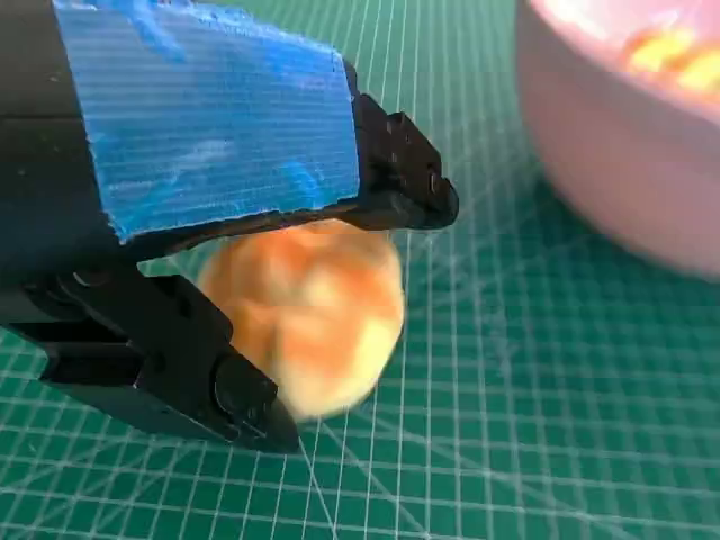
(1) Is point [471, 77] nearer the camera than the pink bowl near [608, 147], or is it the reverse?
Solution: The pink bowl near [608, 147].
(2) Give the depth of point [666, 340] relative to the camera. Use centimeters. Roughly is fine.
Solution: 16 cm.
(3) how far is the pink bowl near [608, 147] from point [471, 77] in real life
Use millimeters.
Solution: 163 mm.
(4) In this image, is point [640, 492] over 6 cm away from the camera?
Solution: Yes.
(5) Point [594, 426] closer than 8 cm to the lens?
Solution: No.
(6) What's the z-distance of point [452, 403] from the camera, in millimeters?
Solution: 152 mm.
